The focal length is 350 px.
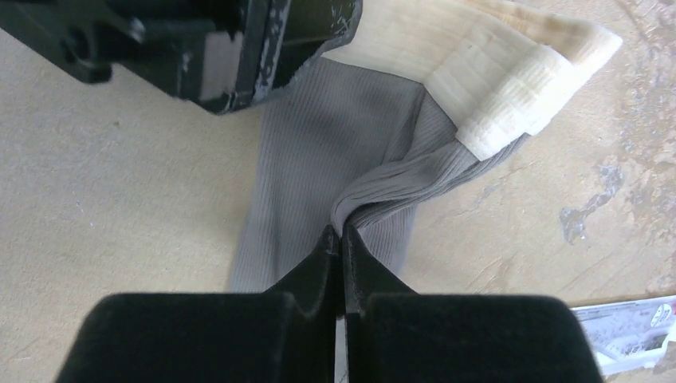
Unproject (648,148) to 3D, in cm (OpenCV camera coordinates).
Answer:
(20.6, -3.3, 23.2)

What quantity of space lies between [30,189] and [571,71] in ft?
0.686

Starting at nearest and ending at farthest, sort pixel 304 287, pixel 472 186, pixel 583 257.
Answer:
pixel 304 287 → pixel 472 186 → pixel 583 257

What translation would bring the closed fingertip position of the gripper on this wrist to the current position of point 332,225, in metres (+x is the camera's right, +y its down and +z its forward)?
(-0.003, -0.003, -0.005)

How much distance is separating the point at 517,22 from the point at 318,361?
14.9cm

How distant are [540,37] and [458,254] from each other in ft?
0.418

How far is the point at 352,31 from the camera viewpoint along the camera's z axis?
124mm

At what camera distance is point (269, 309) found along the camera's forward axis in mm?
33

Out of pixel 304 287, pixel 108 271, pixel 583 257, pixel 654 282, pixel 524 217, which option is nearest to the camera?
pixel 304 287

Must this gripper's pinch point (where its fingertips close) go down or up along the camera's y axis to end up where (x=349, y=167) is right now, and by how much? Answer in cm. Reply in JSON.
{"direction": "up", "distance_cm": 3.0}

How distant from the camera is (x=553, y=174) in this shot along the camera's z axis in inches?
8.46

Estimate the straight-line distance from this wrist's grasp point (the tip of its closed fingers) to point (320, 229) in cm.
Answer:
2.9

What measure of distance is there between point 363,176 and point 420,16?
73 mm

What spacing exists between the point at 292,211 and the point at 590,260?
0.755 feet

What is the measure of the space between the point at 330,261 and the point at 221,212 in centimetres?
8.2

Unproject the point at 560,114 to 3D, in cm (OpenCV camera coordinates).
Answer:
(12.6, -4.8, 20.0)

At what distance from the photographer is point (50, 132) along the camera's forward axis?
131mm

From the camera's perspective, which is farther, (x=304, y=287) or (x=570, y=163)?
(x=570, y=163)

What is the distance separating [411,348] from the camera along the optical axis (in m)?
0.031

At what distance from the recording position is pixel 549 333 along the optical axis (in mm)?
32

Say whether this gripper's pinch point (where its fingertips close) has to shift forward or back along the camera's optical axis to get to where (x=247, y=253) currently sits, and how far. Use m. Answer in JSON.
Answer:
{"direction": "forward", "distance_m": 0.022}

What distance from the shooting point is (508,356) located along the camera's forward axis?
0.100ft

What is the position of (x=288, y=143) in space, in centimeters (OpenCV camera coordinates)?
(-2.6, -2.5, 15.9)

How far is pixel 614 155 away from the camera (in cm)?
22.5

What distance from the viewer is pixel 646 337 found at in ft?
1.026

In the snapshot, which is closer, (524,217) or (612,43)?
(612,43)

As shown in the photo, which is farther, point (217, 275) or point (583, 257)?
point (583, 257)
